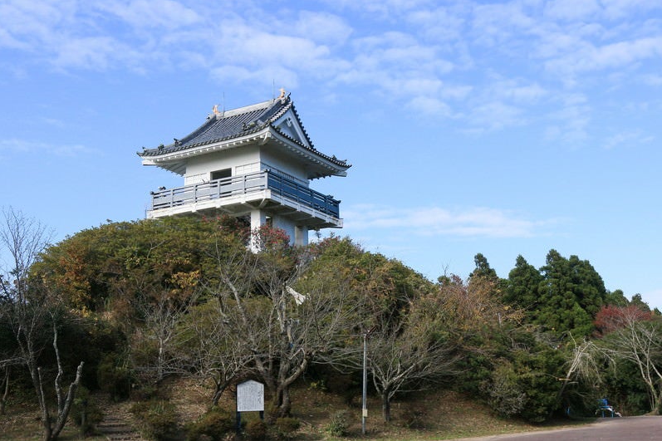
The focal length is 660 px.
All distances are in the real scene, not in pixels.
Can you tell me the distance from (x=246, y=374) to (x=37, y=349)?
5.73 m

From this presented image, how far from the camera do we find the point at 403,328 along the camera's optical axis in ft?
73.6

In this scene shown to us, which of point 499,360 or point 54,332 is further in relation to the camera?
point 499,360

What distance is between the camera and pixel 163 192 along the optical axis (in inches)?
1177

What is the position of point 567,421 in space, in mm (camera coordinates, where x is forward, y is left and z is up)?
(23271, -8376, -7112)

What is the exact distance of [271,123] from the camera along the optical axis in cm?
2875

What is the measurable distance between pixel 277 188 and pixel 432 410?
38.7ft

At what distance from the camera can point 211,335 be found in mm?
18232

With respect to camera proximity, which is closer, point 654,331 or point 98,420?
point 98,420

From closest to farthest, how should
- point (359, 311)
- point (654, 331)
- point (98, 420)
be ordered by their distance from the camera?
point (98, 420) < point (359, 311) < point (654, 331)

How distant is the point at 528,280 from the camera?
1607 inches

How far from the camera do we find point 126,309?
69.0 feet

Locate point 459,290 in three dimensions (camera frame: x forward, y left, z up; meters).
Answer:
(25.47, -4.99, -2.70)

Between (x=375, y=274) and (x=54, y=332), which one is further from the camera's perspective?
(x=375, y=274)

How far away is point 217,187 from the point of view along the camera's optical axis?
95.1 feet

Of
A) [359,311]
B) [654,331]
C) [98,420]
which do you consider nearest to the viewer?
[98,420]

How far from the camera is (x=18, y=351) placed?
686 inches

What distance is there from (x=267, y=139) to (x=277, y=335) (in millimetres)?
12528

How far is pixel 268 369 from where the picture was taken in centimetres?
1816

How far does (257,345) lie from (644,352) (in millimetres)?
19792

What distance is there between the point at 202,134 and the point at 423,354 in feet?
58.8

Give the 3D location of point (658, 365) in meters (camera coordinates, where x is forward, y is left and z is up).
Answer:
(29.92, -14.88, -6.57)

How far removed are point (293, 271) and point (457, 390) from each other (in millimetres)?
7064
